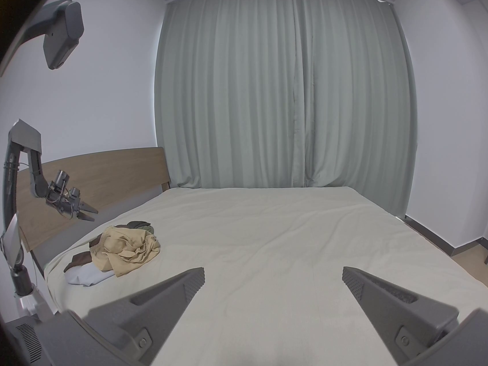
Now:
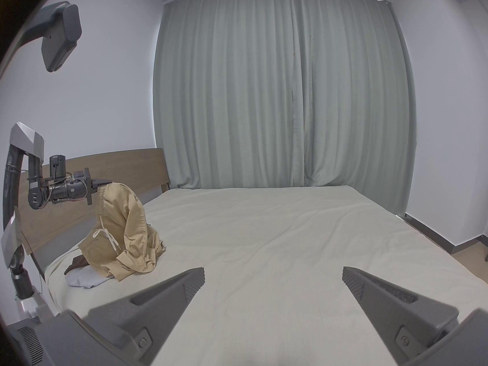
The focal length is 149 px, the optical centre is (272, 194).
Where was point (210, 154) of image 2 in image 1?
[211, 154]
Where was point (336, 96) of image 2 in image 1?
[337, 97]
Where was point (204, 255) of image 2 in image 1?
[204, 254]
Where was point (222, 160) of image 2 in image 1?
[222, 160]
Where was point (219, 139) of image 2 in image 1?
[220, 139]
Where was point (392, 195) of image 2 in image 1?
[392, 197]
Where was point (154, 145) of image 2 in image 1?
[155, 144]
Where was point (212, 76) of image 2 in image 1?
[214, 76]
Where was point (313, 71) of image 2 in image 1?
[315, 72]
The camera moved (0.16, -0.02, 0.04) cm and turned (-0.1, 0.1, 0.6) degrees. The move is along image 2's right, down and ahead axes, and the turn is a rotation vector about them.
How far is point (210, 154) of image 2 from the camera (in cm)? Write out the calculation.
Match in image 1: (211, 154)
Lens distortion: small
Without the rotation = (211, 154) rotated by (0.1, -0.1, -0.6) degrees = (210, 154)
Parallax in x = 210 - 210 = 0 px, too small to triangulate
Depth by eye ≈ 143.3 cm
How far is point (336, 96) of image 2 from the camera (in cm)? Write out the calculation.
Match in image 1: (337, 97)
Lens distortion: too large to triangulate
Depth by eye ≈ 116.3 cm
